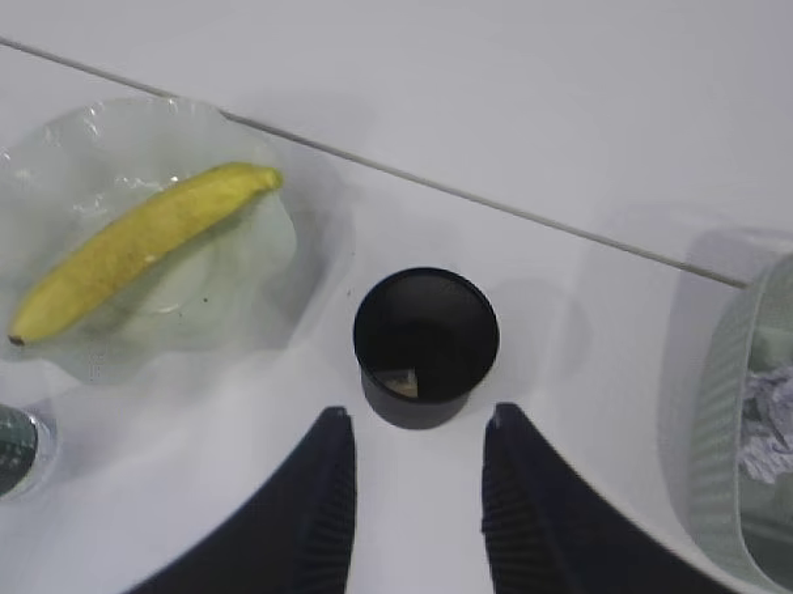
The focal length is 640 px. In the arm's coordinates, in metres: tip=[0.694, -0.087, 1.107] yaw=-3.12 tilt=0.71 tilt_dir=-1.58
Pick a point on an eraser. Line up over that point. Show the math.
Eraser: pixel (408, 382)
Going straight down, the gripper lands at: (392, 459)
Offset right in the image ≈ 0.011 m
Offset up in the image ≈ 0.051 m
Image right, in the arm's axes = (cos(yaw), sin(yaw)) = (cos(-3.12), sin(-3.12)) = (-1.000, -0.022)
Image up, in the arm's axes = (-sin(yaw), cos(yaw)) = (0.022, -1.000)
Move = offset right × image right + offset up × image up = 0.011 × (-1.000, -0.022) + 0.051 × (0.022, -1.000) = (-0.010, -0.051) m
New position = tip + move = (0.694, -0.087) + (-0.010, -0.051) = (0.684, -0.138) m
Distance to move = √((-0.010)² + (-0.051)²) = 0.052 m
Lined up already (within 0.02 m)? 0.052 ≥ 0.02, so no
